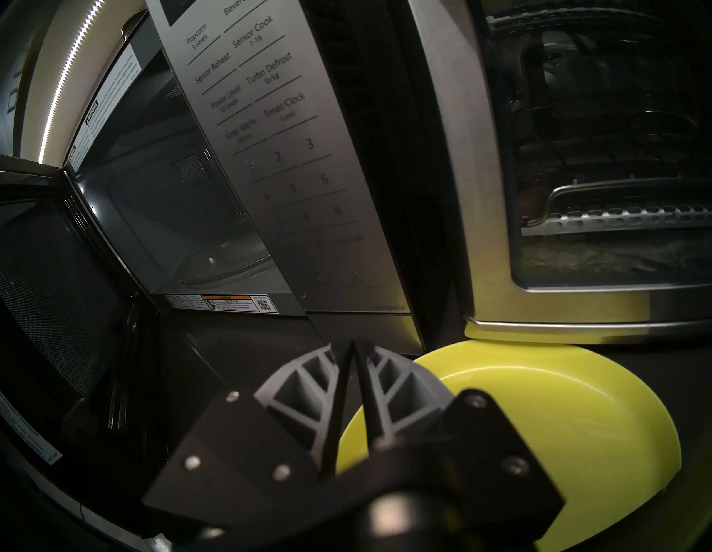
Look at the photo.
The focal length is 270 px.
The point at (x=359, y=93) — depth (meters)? 0.113
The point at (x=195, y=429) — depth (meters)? 0.062
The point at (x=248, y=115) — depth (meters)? 0.124
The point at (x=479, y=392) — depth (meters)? 0.076
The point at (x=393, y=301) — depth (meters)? 0.164
